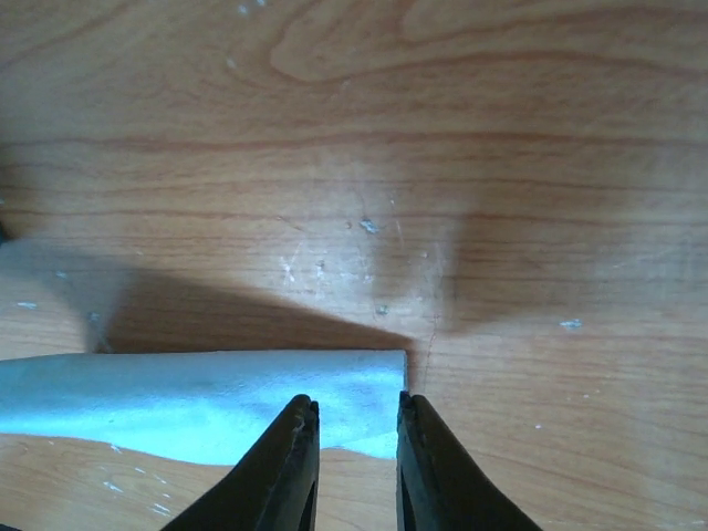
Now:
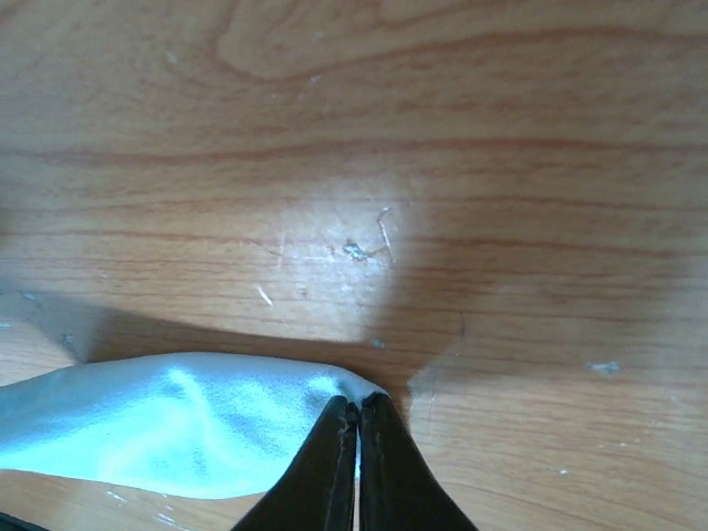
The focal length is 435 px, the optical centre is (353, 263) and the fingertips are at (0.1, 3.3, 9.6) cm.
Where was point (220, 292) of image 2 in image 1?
[247, 265]
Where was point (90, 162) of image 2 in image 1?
[144, 148]
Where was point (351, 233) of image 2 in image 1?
[366, 210]
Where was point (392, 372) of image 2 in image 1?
[394, 336]
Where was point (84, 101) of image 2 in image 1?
[148, 96]
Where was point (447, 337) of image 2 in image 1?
[442, 302]
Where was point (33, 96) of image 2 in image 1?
[103, 92]
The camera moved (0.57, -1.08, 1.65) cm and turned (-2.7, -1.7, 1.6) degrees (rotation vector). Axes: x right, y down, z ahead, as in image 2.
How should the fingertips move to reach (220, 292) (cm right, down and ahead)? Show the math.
In image 1: (247, 265)
Lens distortion: small
Corrected for the turn = (247, 265) rotated by (2.7, 1.7, -1.6) degrees = (260, 247)
Disparity in y = 247 - 292 = -45 px
Pixels from centre = 247 - 263 = -16 px
Depth = (focal length * move down - pixels from centre * move ahead) / disparity = (435 * (-1.08) - (-16) * 1.65) / (-45) = (-469.8 - (-26.4)) / (-45) = -443.4 / (-45) = 9.9 cm
Right of the camera = (x - centre x) * depth / focal length = (220 - 353) * 9.9 / 435 = -3.0 cm
Down from the camera = (y - centre y) * depth / focal length = (292 - 263) * 9.9 / 435 = 0.7 cm
Offset = (right, down, depth) - fingertips = (-3.0, 0.7, 9.9) - (0.1, 3.3, 9.6) = (-3.1, -2.6, 0.3) cm
Between the fingers? no
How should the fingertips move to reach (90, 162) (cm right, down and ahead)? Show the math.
In image 1: (144, 148)
Lens distortion: small
Corrected for the turn = (144, 148) rotated by (2.7, 1.7, -1.6) degrees = (154, 133)
Disparity in x = 154 - 90 = 64 px
Pixels from centre = 154 - 353 = -199 px
Depth = (focal length * move right - pixels from centre * move ahead) / disparity = (435 * 0.57 - (-199) * 1.65) / 64 = (247.95 - (-328.35)) / 64 = 576.3 / 64 = 9.0 cm
Right of the camera = (x - centre x) * depth / focal length = (90 - 353) * 9.0 / 435 = -5.4 cm
Down from the camera = (y - centre y) * depth / focal length = (162 - 263) * 9.0 / 435 = -2.1 cm
Offset = (right, down, depth) - fingertips = (-5.4, -2.1, 9.0) - (0.1, 3.3, 9.6) = (-5.5, -5.4, -0.6) cm
Between the fingers? no
